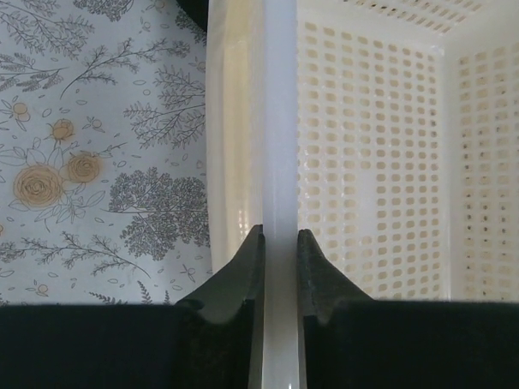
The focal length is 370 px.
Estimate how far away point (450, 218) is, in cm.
33.5
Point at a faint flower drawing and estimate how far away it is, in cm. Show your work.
Pixel: (165, 200)
Opposite edges: (155, 168), (161, 258)
Span in pixels = sqrt((161 - 155)**2 + (258 - 168)**2) = 90 px
Real span ~ 8.9 cm
Depth = focal length * real span / span in pixels = 370 * 8.9 / 90 = 36.6 cm
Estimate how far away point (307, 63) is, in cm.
27.9
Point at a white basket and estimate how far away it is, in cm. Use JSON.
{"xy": [452, 191], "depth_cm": 33.5}
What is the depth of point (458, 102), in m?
0.33
